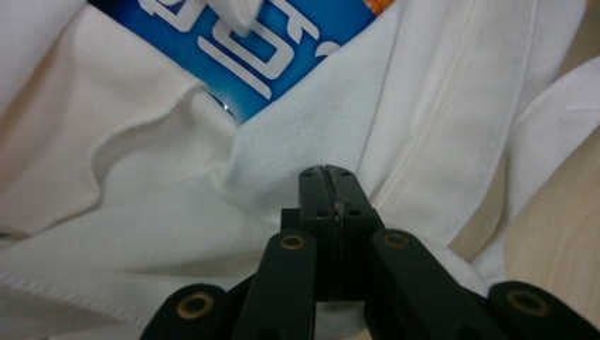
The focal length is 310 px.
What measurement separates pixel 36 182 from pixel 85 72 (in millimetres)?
46

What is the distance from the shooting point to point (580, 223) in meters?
0.175

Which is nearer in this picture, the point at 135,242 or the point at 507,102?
the point at 135,242

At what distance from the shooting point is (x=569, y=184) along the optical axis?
0.181 metres

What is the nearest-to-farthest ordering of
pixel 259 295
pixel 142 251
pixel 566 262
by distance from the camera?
pixel 259 295 < pixel 142 251 < pixel 566 262

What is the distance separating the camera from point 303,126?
11.2 centimetres

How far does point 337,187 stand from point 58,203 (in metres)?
0.110

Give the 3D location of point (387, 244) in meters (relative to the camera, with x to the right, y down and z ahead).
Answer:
(0.020, 0.017, 0.071)

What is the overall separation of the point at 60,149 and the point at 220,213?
0.068m

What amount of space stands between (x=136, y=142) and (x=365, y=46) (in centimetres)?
9.8

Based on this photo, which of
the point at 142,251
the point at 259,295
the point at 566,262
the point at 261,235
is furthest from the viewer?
the point at 566,262

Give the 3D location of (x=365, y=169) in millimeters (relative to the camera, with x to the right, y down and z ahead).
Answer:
(26, 0, 123)

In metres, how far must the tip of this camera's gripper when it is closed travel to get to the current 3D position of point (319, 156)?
0.014

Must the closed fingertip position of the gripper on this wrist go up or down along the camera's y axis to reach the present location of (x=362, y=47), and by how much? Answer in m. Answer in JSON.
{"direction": "up", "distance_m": 0.053}

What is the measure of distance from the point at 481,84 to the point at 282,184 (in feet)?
0.295

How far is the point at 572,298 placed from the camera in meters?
0.163

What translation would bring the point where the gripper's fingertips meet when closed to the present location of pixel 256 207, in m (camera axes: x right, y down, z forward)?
(-0.027, 0.007, 0.009)

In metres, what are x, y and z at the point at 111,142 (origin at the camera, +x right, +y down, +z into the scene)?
(-0.075, -0.011, 0.121)

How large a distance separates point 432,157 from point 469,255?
0.249 ft

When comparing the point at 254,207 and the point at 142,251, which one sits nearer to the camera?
the point at 142,251

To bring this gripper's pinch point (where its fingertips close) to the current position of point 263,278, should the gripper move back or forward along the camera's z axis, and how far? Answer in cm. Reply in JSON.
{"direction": "back", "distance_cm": 5.4}

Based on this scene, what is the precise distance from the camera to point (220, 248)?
0.334 feet

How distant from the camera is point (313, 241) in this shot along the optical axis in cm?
7.1

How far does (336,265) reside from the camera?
0.261ft

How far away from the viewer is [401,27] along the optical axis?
12.0cm

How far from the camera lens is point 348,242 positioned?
0.260 ft

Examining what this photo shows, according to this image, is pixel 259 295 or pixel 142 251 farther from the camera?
pixel 142 251
